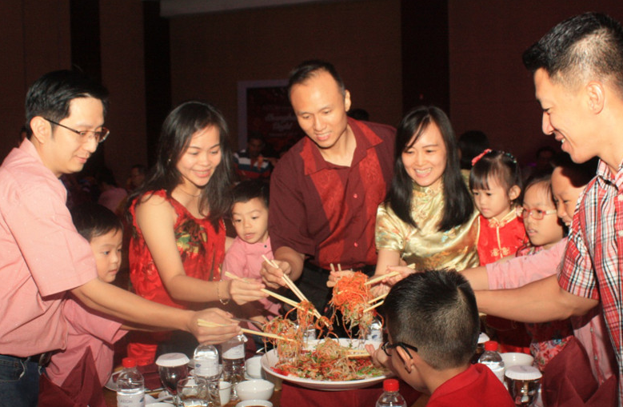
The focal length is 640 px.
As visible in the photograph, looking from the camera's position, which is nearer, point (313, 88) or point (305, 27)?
point (313, 88)

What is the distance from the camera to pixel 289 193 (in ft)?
9.87

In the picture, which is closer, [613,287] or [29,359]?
[613,287]

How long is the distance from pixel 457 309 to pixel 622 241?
0.45 meters

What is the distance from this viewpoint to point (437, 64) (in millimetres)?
8892

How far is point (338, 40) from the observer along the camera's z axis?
9790 millimetres

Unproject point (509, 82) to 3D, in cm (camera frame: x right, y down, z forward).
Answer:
(269, -164, 878)

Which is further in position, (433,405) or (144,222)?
(144,222)

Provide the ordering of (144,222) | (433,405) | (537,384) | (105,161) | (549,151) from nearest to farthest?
(433,405) → (537,384) → (144,222) → (549,151) → (105,161)

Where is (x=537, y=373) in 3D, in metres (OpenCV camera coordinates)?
(0.65, 0.49, 1.82)

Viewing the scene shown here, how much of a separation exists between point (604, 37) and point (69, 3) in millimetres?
9485

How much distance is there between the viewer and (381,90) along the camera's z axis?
9.56 metres

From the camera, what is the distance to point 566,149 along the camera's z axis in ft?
5.36

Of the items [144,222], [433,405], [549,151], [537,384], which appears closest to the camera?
[433,405]

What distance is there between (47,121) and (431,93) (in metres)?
7.45

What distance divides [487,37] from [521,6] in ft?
1.84

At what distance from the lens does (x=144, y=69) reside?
10849 mm

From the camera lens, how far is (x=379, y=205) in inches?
112

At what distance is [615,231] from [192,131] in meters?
1.69

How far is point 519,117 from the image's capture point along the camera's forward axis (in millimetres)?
8765

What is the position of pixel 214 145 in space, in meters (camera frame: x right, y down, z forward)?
(-0.41, -0.24, 2.74)

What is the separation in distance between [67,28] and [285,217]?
793cm

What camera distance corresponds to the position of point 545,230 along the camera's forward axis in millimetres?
2552
